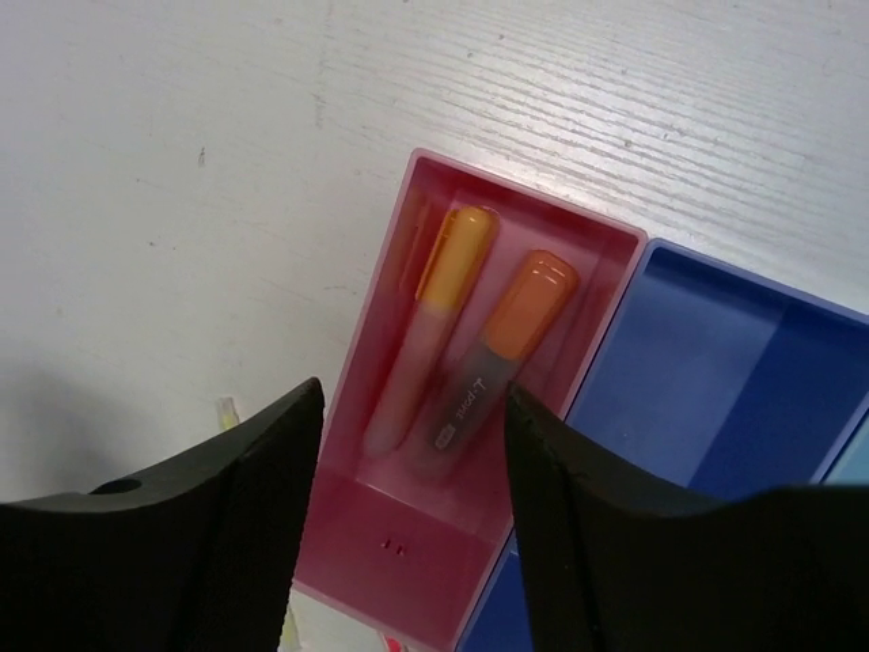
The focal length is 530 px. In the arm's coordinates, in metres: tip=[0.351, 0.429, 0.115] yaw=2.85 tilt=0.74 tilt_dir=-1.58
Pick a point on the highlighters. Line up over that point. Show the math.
Highlighters: pixel (439, 321)
Going straight down, the gripper lands at: (470, 335)
Error right in the image ≈ -0.011 m
Error up in the image ≈ 0.008 m
Image right, in the arm's axes = (cos(yaw), sin(yaw)) = (cos(2.85), sin(2.85)) = (-0.958, 0.287)
Image up, in the arm's axes = (-sin(yaw), cos(yaw)) = (-0.287, -0.958)
Move = error right · image right + error up · image up = -0.011 · (-0.958, 0.287) + 0.008 · (-0.287, -0.958) = (0.008, -0.011) m
Target = tip + move = (0.351, 0.429) + (0.008, -0.011) = (0.359, 0.418) m
Length of the move = √(0.008² + (-0.011)²) = 0.014 m
Lined up before moving (within 0.02 m)? 0.014 < 0.02, so yes
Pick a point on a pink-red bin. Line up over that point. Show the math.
Pink-red bin: pixel (370, 347)
Going straight down, the gripper lands at: (470, 335)
Error right in the image ≈ -0.029 m
Error up in the image ≈ 0.003 m
Image right, in the arm's axes = (cos(yaw), sin(yaw)) = (cos(2.85), sin(2.85)) = (-0.958, 0.287)
Image up, in the arm's axes = (-sin(yaw), cos(yaw)) = (-0.287, -0.958)
Move = error right · image right + error up · image up = -0.029 · (-0.958, 0.287) + 0.003 · (-0.287, -0.958) = (0.027, -0.011) m
Target = tip + move = (0.351, 0.429) + (0.027, -0.011) = (0.378, 0.418) m
Length of the move = √(0.027² + (-0.011)²) = 0.029 m
Lined up before moving (within 0.02 m)? 0.029 ≥ 0.02, so no
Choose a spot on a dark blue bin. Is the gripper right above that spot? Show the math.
Dark blue bin: pixel (706, 353)
Going straight down, the gripper lands at: (470, 335)
Error right in the image ≈ 0.098 m
Error up in the image ≈ -0.004 m
Image right, in the arm's axes = (cos(yaw), sin(yaw)) = (cos(2.85), sin(2.85)) = (-0.958, 0.287)
Image up, in the arm's axes = (-sin(yaw), cos(yaw)) = (-0.287, -0.958)
Move = error right · image right + error up · image up = 0.098 · (-0.958, 0.287) + (-0.004) · (-0.287, -0.958) = (-0.093, 0.032) m
Target = tip + move = (0.351, 0.429) + (-0.093, 0.032) = (0.258, 0.461) m
Length of the move = √((-0.093)² + 0.032²) = 0.098 m
Lined up (within 0.02 m)? 0.098 ≥ 0.02, so no
